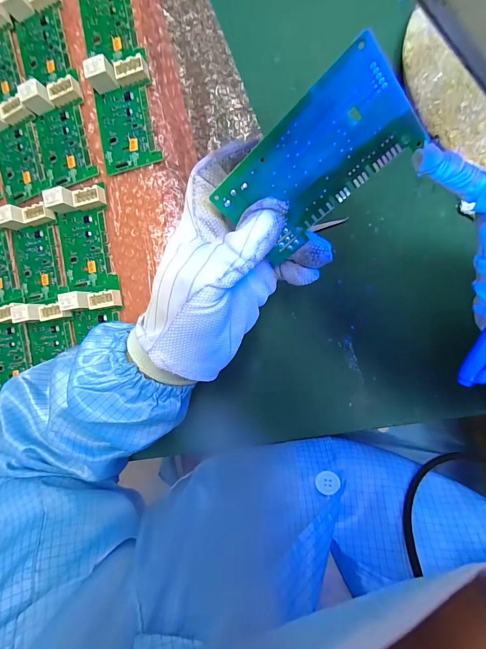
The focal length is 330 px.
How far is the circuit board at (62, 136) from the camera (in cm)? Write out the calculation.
Edge pixels: (52, 82), (74, 184)
Real size ≈ 10.2 cm
Size in pixels = sqrt((74 - 52)^2 + (184 - 82)^2) = 104 px
Depth = focal length * real size / size in pixels = 330 * 10.2 / 104 = 32.4 cm
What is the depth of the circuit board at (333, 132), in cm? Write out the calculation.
Edge pixels: (233, 226), (392, 67)
Real size ≈ 11.8 cm
Size in pixels = sqrt((392 - 233)^2 + (226 - 67)^2) = 225 px
Depth = focal length * real size / size in pixels = 330 * 11.8 / 225 = 17.3 cm
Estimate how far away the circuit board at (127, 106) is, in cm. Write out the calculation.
Edge pixels: (101, 54), (128, 171)
Real size ≈ 11.2 cm
Size in pixels = sqrt((128 - 101)^2 + (171 - 54)^2) = 120 px
Depth = focal length * real size / size in pixels = 330 * 11.2 / 120 = 30.8 cm
